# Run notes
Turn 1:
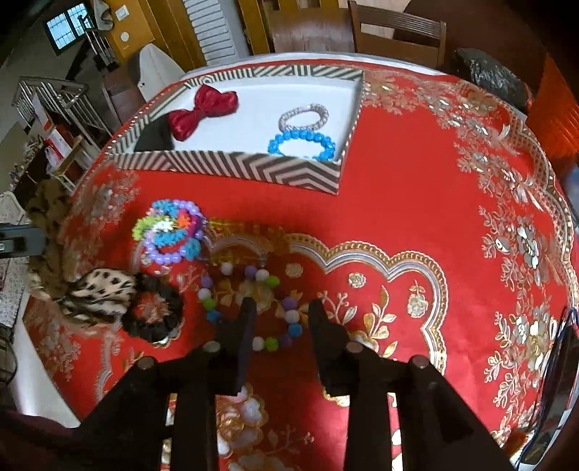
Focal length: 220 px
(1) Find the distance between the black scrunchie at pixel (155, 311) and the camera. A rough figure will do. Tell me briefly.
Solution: I'd estimate 158 mm.
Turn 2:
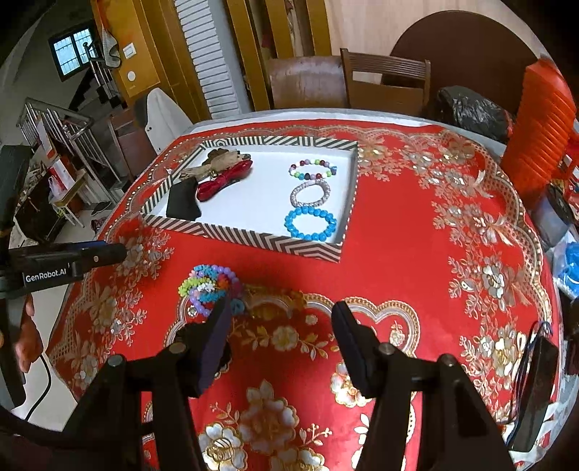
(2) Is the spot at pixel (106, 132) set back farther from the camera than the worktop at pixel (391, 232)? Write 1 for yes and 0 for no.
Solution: 1
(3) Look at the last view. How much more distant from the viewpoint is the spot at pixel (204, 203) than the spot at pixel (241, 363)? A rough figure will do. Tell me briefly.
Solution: My estimate is 152 mm.
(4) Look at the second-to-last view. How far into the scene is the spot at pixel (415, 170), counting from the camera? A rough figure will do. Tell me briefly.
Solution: Maybe 178 mm.
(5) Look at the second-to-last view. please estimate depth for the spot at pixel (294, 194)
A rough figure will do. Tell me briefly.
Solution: The spot at pixel (294, 194) sits about 186 mm away.
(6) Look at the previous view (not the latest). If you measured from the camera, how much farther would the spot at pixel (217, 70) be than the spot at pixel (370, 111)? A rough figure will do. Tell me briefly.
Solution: Close to 189 mm.
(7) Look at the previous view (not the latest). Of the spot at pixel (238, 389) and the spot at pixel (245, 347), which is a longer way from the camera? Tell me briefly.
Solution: It's the spot at pixel (245, 347).
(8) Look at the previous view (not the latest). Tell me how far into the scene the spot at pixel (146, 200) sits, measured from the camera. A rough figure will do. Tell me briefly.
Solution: I'd say 221 mm.
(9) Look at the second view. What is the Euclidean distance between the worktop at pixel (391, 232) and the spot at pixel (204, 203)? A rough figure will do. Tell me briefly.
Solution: 291 mm
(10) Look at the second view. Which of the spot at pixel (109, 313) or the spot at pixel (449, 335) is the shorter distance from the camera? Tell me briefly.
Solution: Should be the spot at pixel (449, 335).
